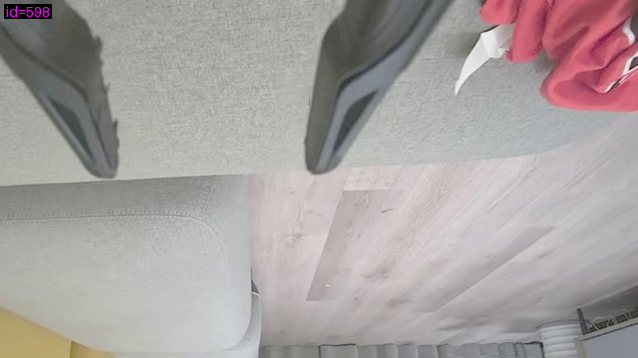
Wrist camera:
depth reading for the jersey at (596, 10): 27 cm
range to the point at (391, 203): 147 cm
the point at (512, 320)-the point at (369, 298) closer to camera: The point at (369, 298)
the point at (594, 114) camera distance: 45 cm
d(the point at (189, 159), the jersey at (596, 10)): 31 cm
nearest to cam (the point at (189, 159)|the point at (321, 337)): The point at (189, 159)
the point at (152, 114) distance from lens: 35 cm
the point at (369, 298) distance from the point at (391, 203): 111 cm
